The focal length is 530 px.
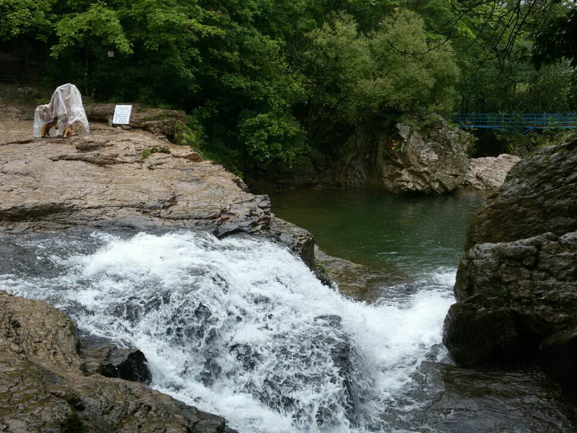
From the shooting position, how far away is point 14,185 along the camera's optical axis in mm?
10003

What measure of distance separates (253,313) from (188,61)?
1235cm

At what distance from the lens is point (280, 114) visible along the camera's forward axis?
836 inches

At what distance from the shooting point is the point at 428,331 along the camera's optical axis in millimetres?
9308

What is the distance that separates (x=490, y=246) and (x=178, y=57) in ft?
37.3

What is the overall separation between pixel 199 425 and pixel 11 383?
5.40ft

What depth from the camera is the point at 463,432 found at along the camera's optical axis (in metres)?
6.66

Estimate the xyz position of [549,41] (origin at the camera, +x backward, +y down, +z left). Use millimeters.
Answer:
(-6844, -2220, -3319)

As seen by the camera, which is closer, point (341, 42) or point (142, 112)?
point (142, 112)

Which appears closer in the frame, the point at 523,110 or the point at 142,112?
the point at 142,112

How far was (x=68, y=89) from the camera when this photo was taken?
13.0 metres

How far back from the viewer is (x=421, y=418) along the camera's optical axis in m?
6.90

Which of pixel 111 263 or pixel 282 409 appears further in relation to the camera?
pixel 111 263

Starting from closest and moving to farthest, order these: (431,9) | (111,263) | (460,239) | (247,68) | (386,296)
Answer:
(111,263), (386,296), (460,239), (247,68), (431,9)

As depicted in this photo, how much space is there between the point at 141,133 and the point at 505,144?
2205cm

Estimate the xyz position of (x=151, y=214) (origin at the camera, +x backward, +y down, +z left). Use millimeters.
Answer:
(-9752, -39, 2544)

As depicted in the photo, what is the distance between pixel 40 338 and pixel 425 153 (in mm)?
19447

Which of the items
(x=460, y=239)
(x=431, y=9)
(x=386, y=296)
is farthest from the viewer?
(x=431, y=9)

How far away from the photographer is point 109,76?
17153 mm

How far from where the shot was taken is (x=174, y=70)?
54.5 ft

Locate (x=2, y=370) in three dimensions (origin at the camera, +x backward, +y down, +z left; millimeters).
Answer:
(-3861, 1135, 2117)

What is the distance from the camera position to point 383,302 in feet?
35.2

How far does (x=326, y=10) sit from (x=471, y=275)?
2057cm
